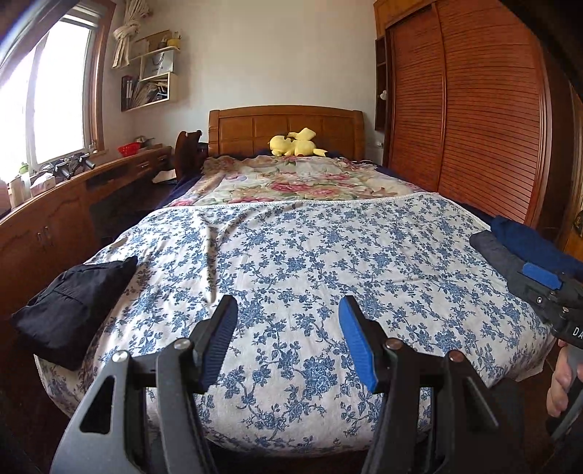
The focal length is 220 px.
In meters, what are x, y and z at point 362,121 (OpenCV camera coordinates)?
(0.722, -1.184, 1.896)

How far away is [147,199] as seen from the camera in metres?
1.246

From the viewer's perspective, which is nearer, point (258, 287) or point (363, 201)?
point (258, 287)

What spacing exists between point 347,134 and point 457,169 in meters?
1.230

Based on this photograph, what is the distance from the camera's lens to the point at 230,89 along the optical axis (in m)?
1.706

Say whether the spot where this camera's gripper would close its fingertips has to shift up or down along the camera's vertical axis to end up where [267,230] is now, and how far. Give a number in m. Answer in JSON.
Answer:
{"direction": "up", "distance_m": 0.073}

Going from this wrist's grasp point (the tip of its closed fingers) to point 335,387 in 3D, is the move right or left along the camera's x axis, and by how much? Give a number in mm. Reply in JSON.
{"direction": "right", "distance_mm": 62}

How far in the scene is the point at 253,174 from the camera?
1.396 metres

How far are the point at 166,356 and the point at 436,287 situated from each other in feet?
1.765

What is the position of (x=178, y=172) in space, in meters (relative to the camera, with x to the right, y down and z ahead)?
(-0.720, -0.451, 1.278)

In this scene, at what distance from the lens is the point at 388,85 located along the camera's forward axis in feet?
4.602

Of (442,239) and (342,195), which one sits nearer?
(442,239)

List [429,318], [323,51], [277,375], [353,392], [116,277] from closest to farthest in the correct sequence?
[353,392] < [277,375] < [429,318] < [116,277] < [323,51]

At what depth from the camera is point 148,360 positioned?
2.73 inches

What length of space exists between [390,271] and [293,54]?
7.087 feet

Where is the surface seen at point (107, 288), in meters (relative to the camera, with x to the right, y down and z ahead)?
(-0.392, 0.101, 0.356)

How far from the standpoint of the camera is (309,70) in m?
1.674

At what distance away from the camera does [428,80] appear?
0.959 m

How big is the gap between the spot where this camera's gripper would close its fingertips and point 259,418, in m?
0.202

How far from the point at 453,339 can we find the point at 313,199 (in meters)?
0.820

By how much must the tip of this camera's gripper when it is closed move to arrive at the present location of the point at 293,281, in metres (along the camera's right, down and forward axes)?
(0.009, 0.051, 0.350)

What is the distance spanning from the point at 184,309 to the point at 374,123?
233.8cm

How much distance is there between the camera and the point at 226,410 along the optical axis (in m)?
0.213

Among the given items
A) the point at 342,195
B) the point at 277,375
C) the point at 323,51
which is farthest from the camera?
the point at 323,51

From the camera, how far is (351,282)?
47.1cm

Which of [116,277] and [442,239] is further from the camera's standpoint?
[442,239]

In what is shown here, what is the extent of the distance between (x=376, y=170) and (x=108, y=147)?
227.1cm
